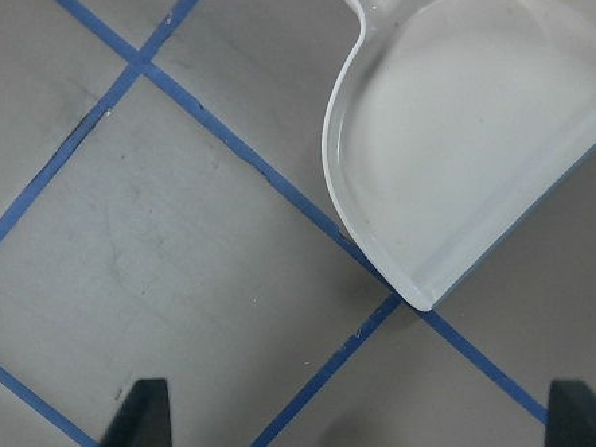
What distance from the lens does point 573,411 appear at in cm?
12.6

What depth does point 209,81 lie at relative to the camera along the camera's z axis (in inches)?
17.28

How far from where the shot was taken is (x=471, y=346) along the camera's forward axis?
0.44 m

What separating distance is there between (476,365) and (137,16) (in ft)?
1.12

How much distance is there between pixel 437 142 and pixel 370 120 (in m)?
0.05

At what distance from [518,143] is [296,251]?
0.17 m

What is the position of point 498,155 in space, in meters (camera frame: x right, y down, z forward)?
(0.142, -0.048, 0.440)

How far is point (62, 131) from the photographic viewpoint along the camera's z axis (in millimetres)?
439

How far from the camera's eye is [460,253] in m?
0.44

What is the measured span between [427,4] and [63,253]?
0.31m

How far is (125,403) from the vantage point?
128 millimetres

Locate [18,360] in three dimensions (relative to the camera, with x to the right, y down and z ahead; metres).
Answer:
(-0.201, 0.098, 0.445)

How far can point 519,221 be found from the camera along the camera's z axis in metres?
0.44

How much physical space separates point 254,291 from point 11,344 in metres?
0.18

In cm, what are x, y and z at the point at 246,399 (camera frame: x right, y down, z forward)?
(-3.7, 12.7, 44.7)

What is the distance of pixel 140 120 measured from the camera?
43.9 cm

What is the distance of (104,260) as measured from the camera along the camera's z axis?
0.44m

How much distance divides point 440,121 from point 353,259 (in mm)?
114
